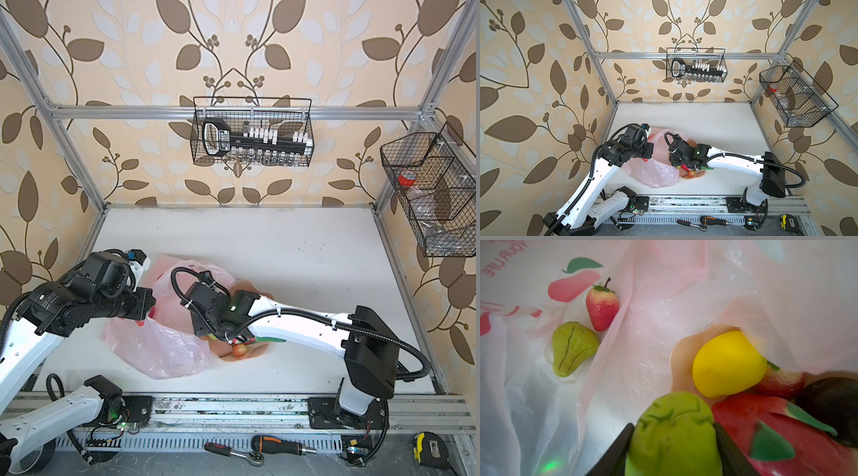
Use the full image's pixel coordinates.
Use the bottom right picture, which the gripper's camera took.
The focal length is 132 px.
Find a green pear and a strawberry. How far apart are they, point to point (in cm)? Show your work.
Green pear: pixel (672, 444), depth ≈ 7.0 cm
Strawberry: pixel (602, 305), depth ≈ 22.6 cm
Offset in the image plane ≈ 17.2 cm
Depth offset = 22.6 - 7.0 = 15.6 cm
Straight-line distance = √(offset in the image plane² + depth offset²) = √(17.2² + 15.6²) = 23.2 cm
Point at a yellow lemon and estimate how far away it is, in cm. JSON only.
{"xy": [727, 364], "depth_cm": 12.9}
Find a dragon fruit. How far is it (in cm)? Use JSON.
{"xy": [746, 424], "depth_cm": 11.7}
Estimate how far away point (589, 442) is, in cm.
25.0
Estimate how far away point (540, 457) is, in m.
0.271
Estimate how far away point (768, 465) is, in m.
0.100
